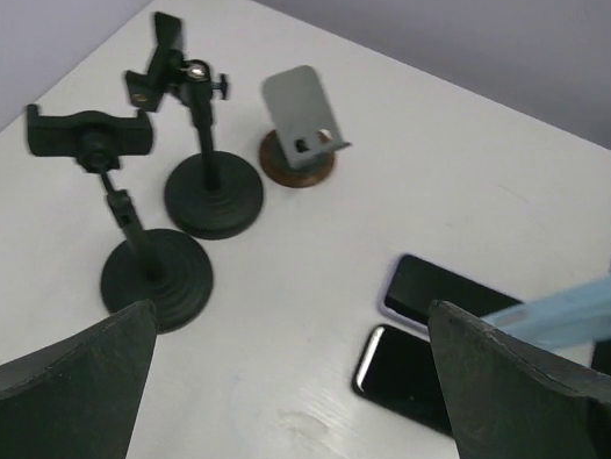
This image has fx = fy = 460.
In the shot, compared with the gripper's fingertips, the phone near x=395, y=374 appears lower.
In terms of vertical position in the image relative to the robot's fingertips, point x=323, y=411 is further down.
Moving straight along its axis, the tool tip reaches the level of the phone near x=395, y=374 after 10.7 centimetres.
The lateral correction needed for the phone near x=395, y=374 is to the right.
